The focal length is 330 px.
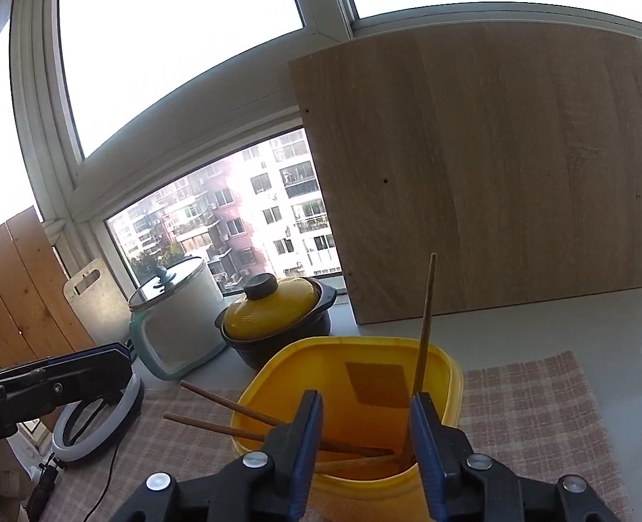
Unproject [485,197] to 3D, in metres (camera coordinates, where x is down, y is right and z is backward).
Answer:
(-0.090, 0.211, -0.387)

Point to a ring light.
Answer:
(94, 422)

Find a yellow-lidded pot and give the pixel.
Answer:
(277,311)

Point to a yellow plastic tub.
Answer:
[359,502]

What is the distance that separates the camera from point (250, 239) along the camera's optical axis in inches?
25.90

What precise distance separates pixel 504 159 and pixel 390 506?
404 millimetres

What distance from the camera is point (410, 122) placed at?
0.385m

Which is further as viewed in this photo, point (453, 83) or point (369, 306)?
point (369, 306)

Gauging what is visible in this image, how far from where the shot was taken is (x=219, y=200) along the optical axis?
0.635 meters

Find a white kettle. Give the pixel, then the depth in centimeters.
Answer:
(173, 316), 49.5 centimeters

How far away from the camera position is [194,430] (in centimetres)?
39.1

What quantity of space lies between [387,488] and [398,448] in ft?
0.532

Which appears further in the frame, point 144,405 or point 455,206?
point 144,405

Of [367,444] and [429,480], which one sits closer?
[429,480]

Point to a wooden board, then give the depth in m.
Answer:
(492, 178), 0.376 m

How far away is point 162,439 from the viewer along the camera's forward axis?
389 mm

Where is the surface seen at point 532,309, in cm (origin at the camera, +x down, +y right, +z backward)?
(6.1, 30.5, -39.7)

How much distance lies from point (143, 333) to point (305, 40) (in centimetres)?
50.6

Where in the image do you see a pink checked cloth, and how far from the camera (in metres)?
(519, 412), 0.260 metres

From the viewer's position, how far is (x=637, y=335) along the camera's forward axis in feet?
0.876

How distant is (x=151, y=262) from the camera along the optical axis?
74.9 cm

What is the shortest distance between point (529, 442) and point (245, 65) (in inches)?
24.08

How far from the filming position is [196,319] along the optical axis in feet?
1.706
